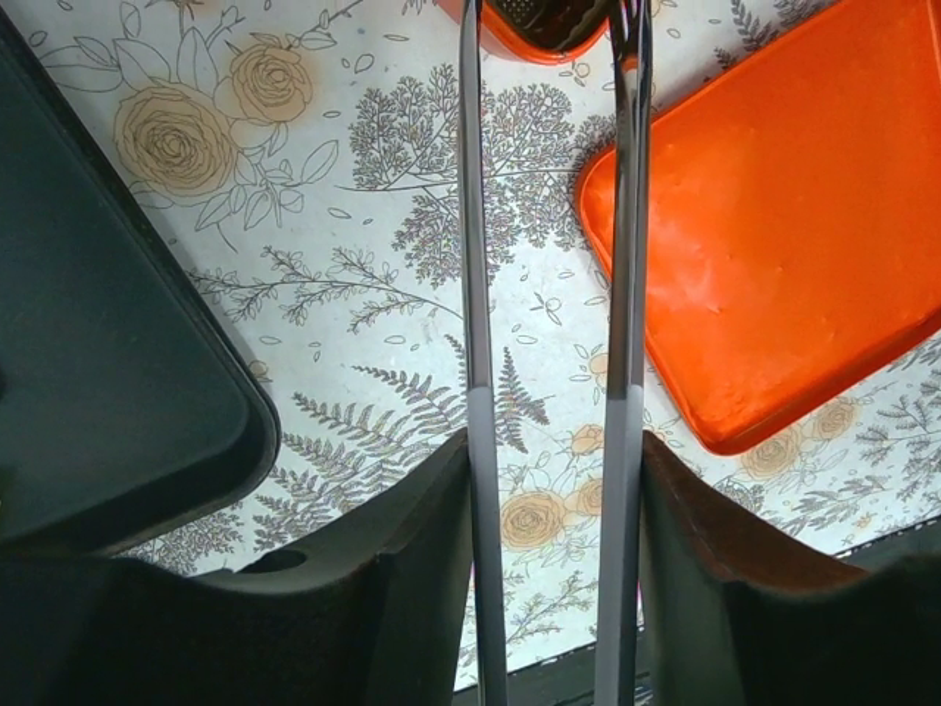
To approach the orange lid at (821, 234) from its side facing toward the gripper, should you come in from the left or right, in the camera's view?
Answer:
left
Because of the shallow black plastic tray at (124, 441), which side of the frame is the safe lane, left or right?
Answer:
right
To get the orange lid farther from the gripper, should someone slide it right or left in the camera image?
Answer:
right
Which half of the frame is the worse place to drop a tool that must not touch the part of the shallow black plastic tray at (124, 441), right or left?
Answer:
left
